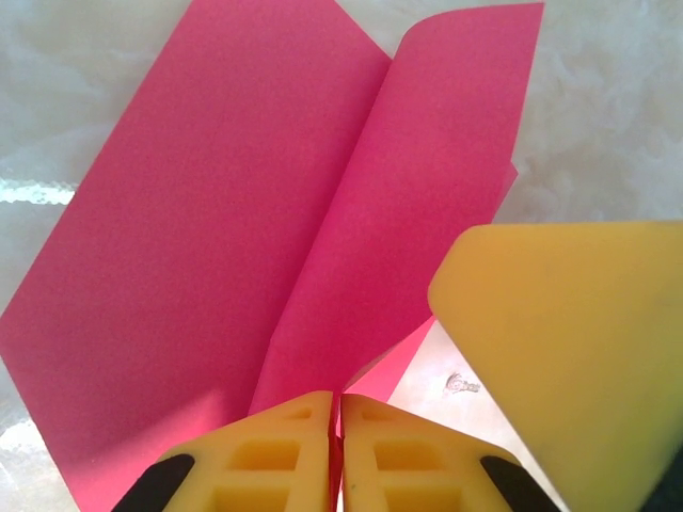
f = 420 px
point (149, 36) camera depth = 0.086m
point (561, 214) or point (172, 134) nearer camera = Point (172, 134)
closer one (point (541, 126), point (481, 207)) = Point (481, 207)
